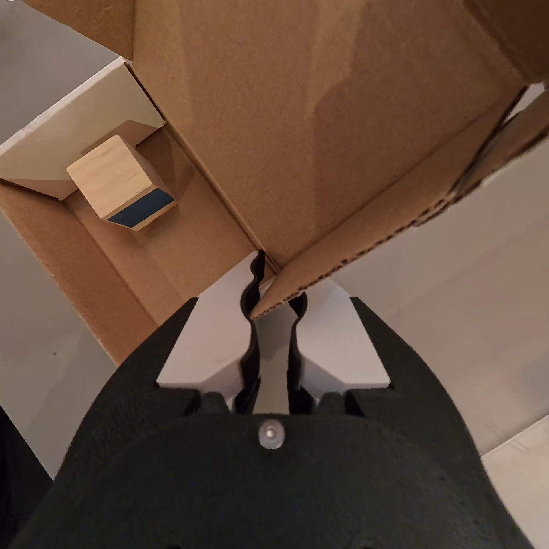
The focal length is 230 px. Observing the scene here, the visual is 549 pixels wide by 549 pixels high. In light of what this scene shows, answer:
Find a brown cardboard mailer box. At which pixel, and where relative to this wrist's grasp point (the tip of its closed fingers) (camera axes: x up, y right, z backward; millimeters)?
[98, 267], offset (-10, -126, -11)

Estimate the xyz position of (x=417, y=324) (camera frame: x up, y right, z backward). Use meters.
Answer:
(-0.039, 0.110, -0.177)

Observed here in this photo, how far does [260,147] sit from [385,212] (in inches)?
2.70

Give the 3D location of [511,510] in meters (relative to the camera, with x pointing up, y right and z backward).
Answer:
(-0.178, 0.178, -0.173)

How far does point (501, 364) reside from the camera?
0.175m

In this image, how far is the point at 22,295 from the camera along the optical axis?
18.3cm

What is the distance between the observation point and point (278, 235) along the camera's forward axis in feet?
0.386

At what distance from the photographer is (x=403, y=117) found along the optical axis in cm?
6.7

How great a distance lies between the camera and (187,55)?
0.340ft

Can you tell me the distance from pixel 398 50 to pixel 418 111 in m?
0.016

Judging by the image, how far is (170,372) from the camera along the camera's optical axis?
66 millimetres

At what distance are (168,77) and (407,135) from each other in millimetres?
121

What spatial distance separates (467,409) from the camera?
176 mm

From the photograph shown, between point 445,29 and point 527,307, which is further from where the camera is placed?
point 527,307

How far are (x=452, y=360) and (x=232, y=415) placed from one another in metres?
0.194

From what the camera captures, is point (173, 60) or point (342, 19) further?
point (173, 60)

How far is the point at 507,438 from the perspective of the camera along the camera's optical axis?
17.5 centimetres

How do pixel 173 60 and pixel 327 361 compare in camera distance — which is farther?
pixel 173 60
